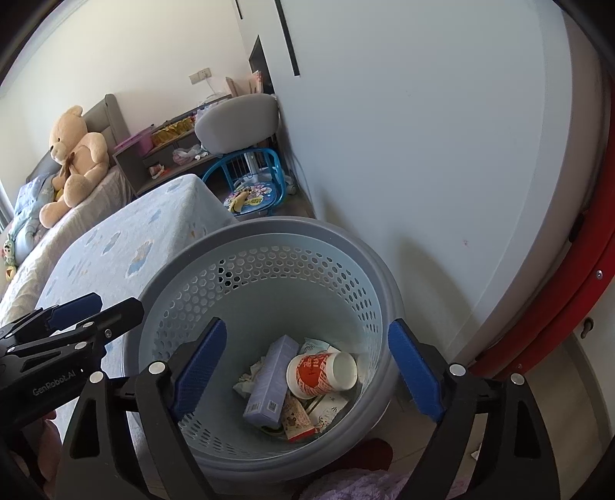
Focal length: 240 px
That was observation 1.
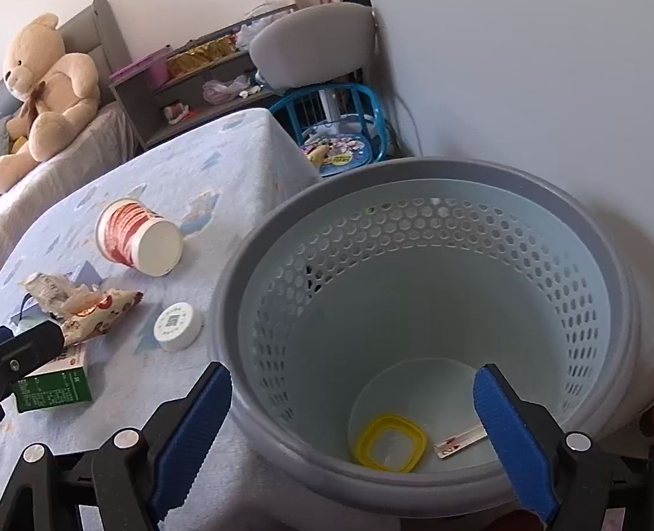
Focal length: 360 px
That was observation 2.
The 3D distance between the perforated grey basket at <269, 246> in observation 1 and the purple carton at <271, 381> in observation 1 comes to 18.4 centimeters.
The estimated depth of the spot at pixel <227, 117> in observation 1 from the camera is 77.5 centimeters.
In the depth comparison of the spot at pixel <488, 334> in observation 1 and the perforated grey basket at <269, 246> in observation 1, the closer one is the spot at pixel <488, 334> in observation 1.
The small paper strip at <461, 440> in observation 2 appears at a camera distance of 33.8 centimeters.
